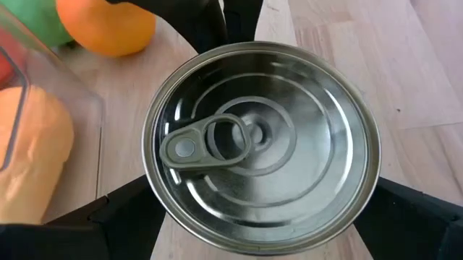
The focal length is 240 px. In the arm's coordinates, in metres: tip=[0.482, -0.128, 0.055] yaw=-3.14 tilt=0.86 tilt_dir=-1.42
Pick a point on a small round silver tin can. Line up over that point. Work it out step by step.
Small round silver tin can: pixel (265, 205)
Where the gripper would land: (255, 173)
Error right in the picture ~ 0.005 m
Error up in the picture ~ -0.018 m
Picture right, in the arm's axes = (cos(yaw), sin(yaw)) = (cos(-3.14), sin(-3.14)) = (-1.000, -0.002)
Picture up, in the arm's axes = (-sin(yaw), cos(yaw)) = (0.002, -1.000)
Move = error right * picture right + error up * picture up = 0.005 * (-1.000, -0.002) + (-0.018) * (0.002, -1.000) = (-0.005, 0.018) m
New position = tip + move = (0.482, -0.128) + (-0.005, 0.018) = (0.477, -0.110) m
Distance to move = sqrt((-0.005)**2 + 0.018**2) = 0.019 m
Lined up before the move (within 0.02 m)? 0.019 < 0.02, so yes
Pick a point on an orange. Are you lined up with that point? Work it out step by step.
Orange: pixel (111, 28)
Where the gripper would land: (255, 173)
Error right in the picture ~ -0.111 m
Error up in the picture ~ 0.130 m
Picture right, in the arm's axes = (cos(yaw), sin(yaw)) = (cos(-3.14), sin(-3.14)) = (-1.000, -0.002)
Picture up, in the arm's axes = (-sin(yaw), cos(yaw)) = (0.002, -1.000)
Move = error right * picture right + error up * picture up = -0.111 * (-1.000, -0.002) + 0.130 * (0.002, -1.000) = (0.111, -0.130) m
New position = tip + move = (0.482, -0.128) + (0.111, -0.130) = (0.593, -0.258) m
Distance to move = sqrt(0.111**2 + (-0.130)**2) = 0.171 m
Lined up (within 0.02 m)? 0.171 >= 0.02, so no
